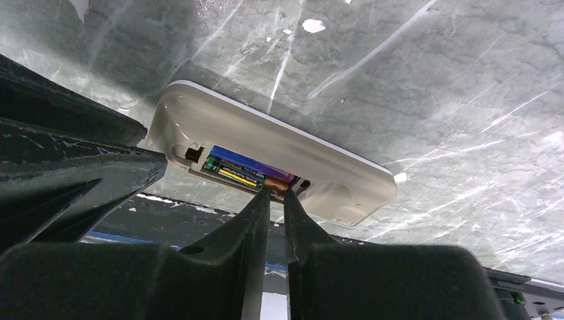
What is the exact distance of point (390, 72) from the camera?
126 mm

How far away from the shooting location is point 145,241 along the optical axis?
224mm

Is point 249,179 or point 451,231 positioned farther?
point 451,231

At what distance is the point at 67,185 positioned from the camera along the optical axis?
8.0 centimetres

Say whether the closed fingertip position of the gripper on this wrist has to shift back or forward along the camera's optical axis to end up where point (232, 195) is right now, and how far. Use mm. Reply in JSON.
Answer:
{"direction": "forward", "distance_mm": 37}

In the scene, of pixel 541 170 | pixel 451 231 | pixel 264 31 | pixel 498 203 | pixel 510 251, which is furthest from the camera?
pixel 510 251

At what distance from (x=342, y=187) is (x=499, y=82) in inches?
3.39

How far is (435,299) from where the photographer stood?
2.9cm

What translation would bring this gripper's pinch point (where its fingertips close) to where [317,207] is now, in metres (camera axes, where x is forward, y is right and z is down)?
(0.007, 0.022, 0.007)

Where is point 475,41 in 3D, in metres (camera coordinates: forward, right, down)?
(0.117, 0.077, -0.048)

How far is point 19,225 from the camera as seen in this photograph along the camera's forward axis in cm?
7.4

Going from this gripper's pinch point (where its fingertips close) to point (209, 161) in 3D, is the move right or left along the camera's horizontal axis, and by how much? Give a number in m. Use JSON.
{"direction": "left", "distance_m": 0.031}

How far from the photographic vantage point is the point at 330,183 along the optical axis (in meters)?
0.145

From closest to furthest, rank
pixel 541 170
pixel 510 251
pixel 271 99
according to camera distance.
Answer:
pixel 271 99 < pixel 541 170 < pixel 510 251

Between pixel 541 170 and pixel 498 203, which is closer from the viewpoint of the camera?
pixel 541 170

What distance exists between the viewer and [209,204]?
7.63 inches

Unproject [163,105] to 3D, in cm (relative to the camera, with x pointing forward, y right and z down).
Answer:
(11.8, -5.1, -2.2)

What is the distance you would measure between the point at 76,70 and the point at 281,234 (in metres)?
0.161

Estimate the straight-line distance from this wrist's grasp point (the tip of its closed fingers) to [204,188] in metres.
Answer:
0.057

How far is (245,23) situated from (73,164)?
3.03 inches

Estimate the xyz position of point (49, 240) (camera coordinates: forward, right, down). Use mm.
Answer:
(90, -75, 26)

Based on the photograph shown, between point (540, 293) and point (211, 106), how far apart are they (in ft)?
1.215

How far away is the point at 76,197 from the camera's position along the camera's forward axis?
83 millimetres

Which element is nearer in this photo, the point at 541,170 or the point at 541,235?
the point at 541,170

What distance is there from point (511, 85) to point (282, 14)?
108mm

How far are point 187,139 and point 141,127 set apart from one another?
0.019 meters

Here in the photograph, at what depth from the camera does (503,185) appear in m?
0.181
